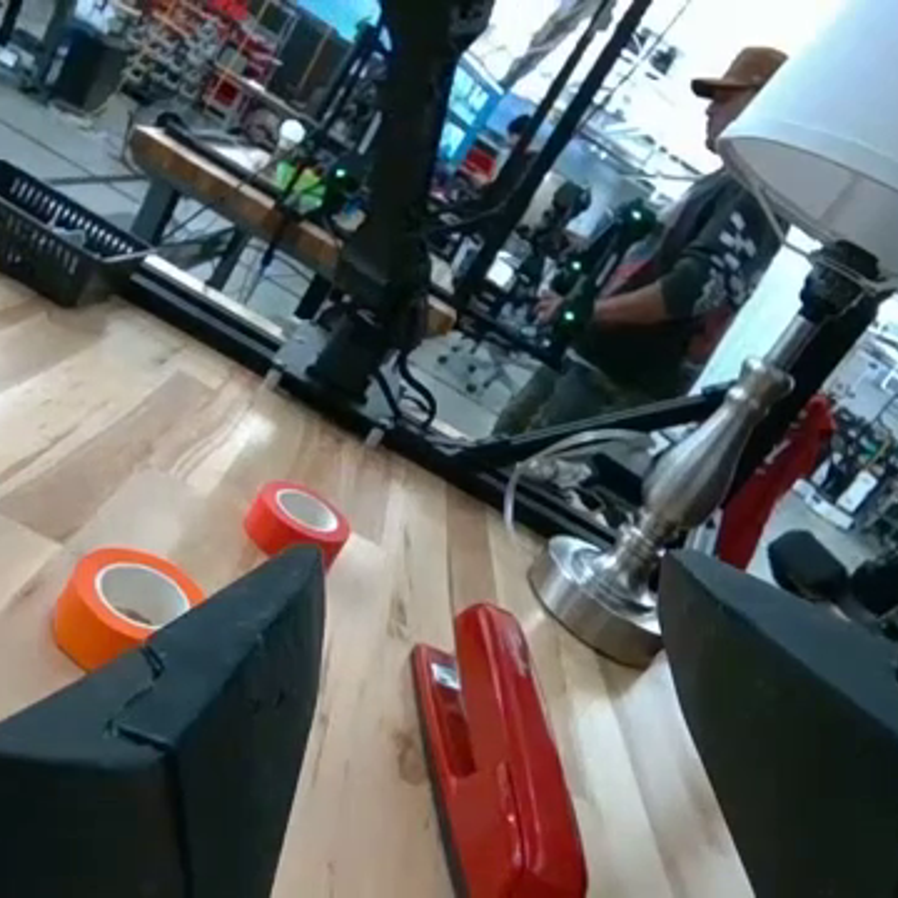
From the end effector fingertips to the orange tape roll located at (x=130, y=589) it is 30 cm.
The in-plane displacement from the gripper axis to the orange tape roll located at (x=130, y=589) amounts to 14 cm left and 13 cm down.
